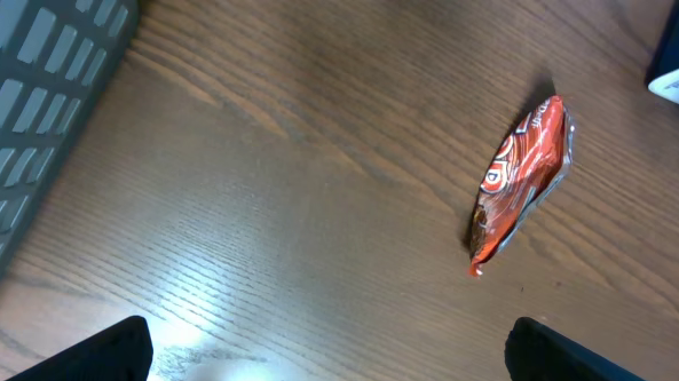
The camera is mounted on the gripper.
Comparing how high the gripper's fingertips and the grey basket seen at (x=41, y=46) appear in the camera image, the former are lower.
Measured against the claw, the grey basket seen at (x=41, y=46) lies left.
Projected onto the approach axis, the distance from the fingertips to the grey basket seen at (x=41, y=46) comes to 0.13 metres.
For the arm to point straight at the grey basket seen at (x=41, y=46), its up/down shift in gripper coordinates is 0.06 metres up.
